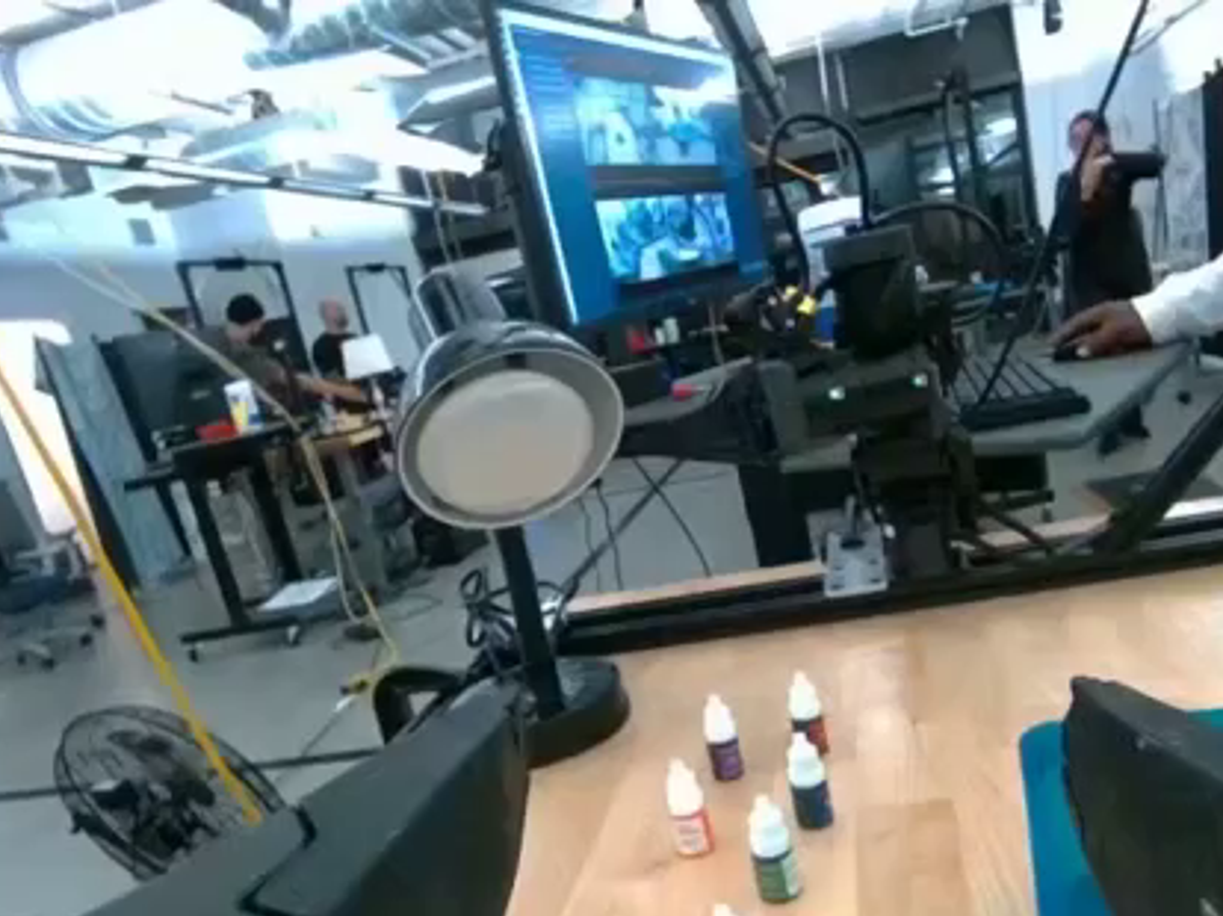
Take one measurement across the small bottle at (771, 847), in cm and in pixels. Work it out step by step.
Real span ≈ 4.9 cm
Edge pixels: (762, 795), (782, 902)
Span in pixels = √((782 - 762)² + (902 - 795)²) = 109 px
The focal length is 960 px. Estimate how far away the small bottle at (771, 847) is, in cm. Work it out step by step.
Distance = focal length · real span / span in pixels = 960 · 4.9 / 109 = 43.2 cm
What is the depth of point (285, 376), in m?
3.712
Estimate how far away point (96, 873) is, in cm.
226.8
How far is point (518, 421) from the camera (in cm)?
50.6
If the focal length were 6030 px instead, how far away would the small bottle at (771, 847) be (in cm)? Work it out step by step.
Distance = focal length · real span / span in pixels = 6030 · 4.9 / 109 = 271.1 cm
